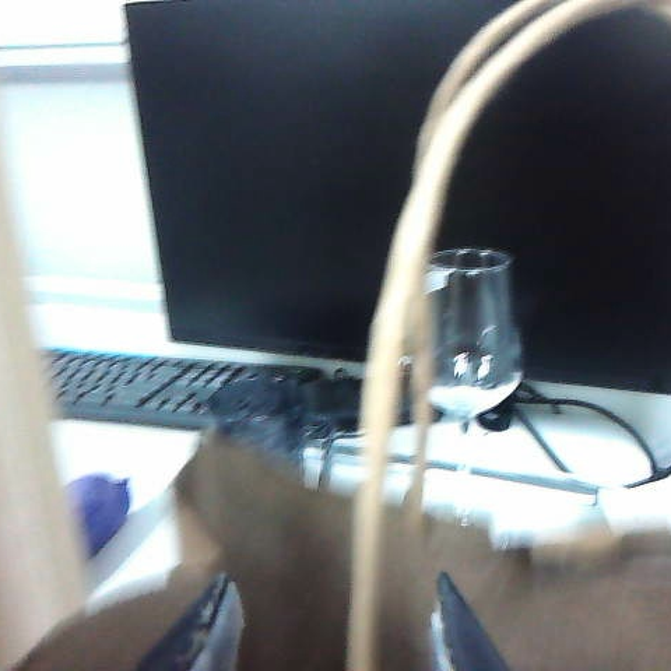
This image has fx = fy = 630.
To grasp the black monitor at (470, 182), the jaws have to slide right.
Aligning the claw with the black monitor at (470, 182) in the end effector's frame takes 6.0 centimetres right and 8.1 centimetres down.
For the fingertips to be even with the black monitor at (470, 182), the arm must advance 43.4 centimetres.
